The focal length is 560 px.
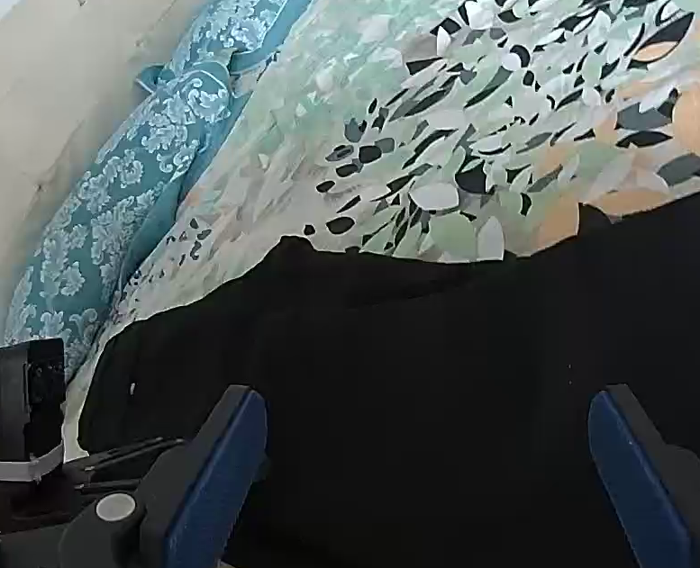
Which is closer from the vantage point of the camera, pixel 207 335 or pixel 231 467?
pixel 231 467

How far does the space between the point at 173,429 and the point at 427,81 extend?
385mm

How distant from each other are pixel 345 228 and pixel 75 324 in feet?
1.916

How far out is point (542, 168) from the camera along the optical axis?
12.12 inches

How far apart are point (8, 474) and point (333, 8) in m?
0.845

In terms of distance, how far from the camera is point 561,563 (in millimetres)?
165

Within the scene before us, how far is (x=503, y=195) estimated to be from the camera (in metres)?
0.323

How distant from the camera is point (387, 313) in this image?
0.989 ft

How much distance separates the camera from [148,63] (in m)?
1.208

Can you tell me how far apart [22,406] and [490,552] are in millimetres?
219

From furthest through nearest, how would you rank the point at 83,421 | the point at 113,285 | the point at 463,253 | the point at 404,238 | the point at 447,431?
1. the point at 113,285
2. the point at 83,421
3. the point at 404,238
4. the point at 463,253
5. the point at 447,431

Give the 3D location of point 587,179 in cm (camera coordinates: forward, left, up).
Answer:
(27.4, -12.7, 5.6)

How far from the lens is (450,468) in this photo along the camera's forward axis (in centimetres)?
22.3

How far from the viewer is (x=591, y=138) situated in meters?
0.288

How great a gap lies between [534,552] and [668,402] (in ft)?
0.234

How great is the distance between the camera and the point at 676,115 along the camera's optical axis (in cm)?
24.8

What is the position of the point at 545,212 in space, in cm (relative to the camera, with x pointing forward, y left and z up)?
(28.5, -10.5, 3.8)

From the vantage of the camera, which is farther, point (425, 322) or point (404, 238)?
point (404, 238)

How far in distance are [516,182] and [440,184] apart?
0.074 meters

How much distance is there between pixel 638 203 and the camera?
24.0 cm

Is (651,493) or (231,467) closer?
(651,493)

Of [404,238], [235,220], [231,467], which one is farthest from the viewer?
[235,220]

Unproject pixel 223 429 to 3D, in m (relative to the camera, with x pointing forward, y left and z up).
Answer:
(0.100, 0.024, -0.027)
